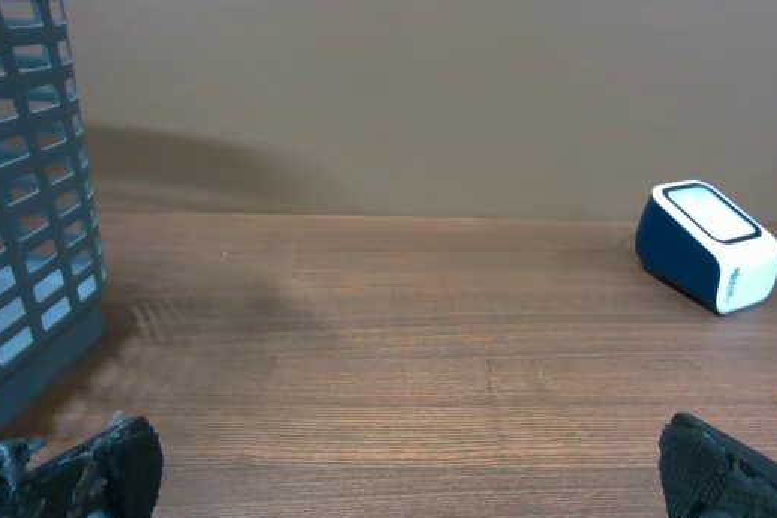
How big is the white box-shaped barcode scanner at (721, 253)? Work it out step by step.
Actual size ≈ 13.7 cm
Opposite edges: (646, 209), (774, 284)
Apparent size = √((774 - 646)² + (284 - 209)²) = 148 px
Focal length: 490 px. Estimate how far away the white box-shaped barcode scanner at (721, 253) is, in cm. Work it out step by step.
Depth = focal length × actual size / apparent size = 490 × 13.7 / 148 = 45.4 cm
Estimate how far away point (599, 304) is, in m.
0.459
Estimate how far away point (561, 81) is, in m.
0.547
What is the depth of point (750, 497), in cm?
7.0
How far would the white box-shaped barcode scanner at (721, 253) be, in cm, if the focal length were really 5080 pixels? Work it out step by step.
Depth = focal length × actual size / apparent size = 5080 × 13.7 / 148 = 470.2 cm
